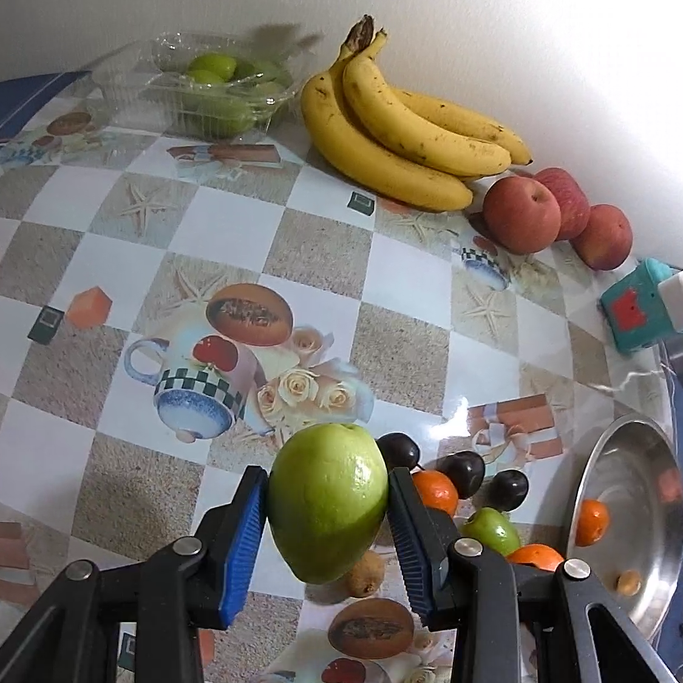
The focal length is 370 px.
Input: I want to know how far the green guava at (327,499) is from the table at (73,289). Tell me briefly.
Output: About 206mm.
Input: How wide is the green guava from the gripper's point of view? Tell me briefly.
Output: 36mm
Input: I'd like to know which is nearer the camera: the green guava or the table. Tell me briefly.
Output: The closer one is the green guava.
